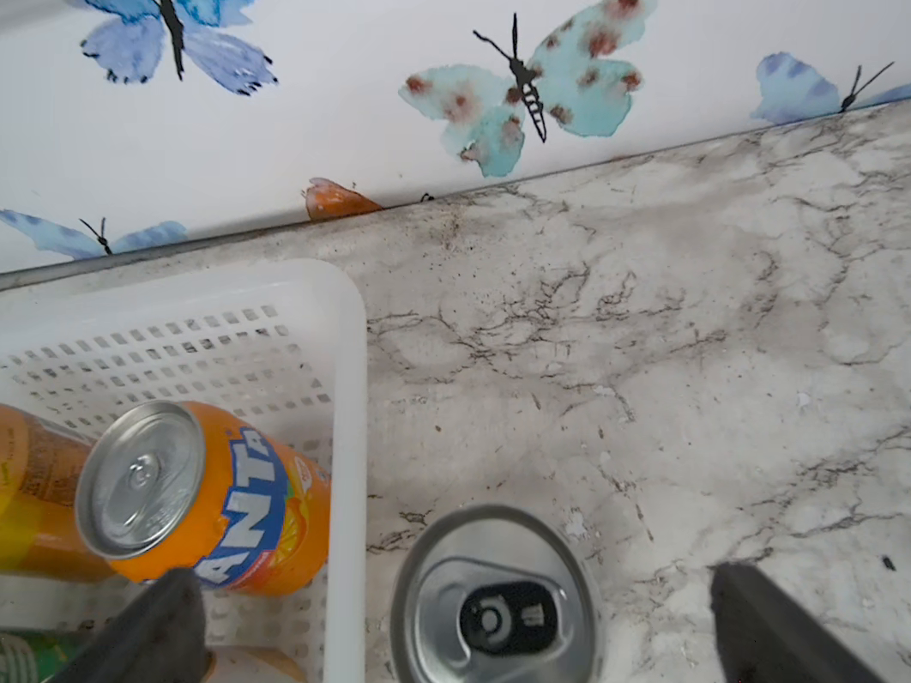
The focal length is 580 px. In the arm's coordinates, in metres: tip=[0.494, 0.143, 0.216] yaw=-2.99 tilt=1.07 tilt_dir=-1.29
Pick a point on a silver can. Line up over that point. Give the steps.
Silver can: at (493, 593)
Going straight down, the gripper lands at: (501, 638)
Offset right in the picture: about -0.001 m
Offset up in the picture: about 0.009 m
Picture right, in the arm's axes = (cos(yaw), sin(yaw)) = (cos(-2.99), sin(-2.99)) = (-0.989, -0.151)
Picture up, in the arm's axes = (-sin(yaw), cos(yaw)) = (0.151, -0.989)
Move = offset right * picture right + offset up * picture up = -0.001 * (-0.989, -0.151) + 0.009 * (0.151, -0.989) = (0.002, -0.009) m
Target = tip + move = (0.494, 0.143) + (0.002, -0.009) = (0.496, 0.134) m
Distance to move = sqrt(0.002^2 + (-0.009)^2) = 0.009 m
Lined up already (within 0.02 m)? 0.009 < 0.02, so yes
